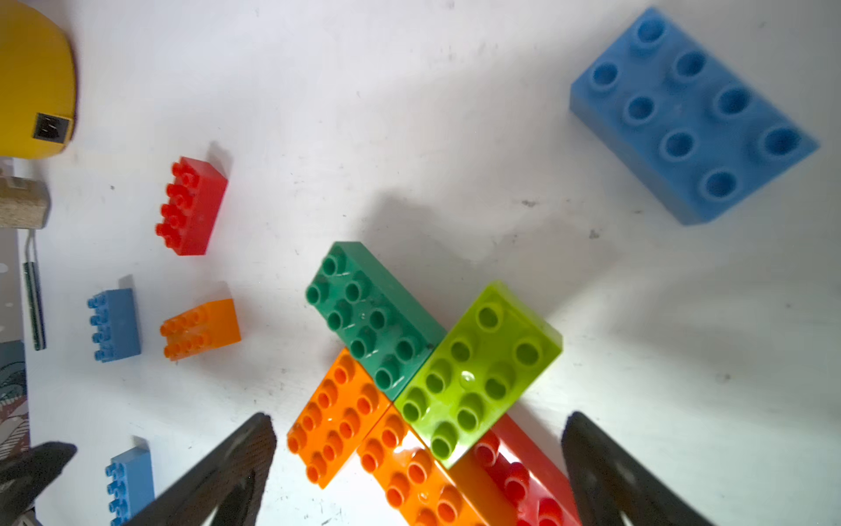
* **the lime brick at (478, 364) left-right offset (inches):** right: 0.8
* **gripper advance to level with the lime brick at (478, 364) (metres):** 0.018
